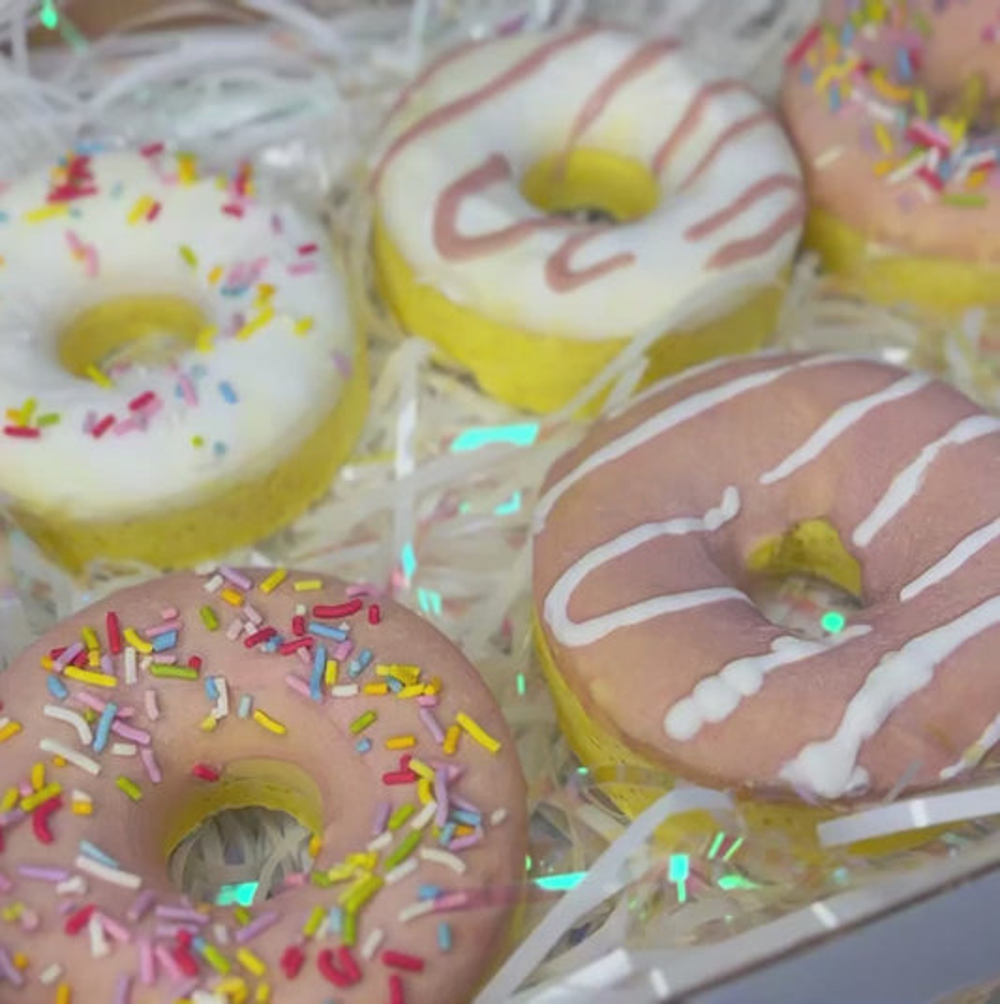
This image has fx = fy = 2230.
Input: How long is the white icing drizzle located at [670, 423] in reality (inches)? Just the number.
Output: 1.9
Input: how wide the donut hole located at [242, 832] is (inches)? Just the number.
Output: 0.9
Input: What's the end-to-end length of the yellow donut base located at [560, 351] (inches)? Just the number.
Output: 2.4
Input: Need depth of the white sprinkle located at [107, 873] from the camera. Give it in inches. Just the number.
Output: 10.7
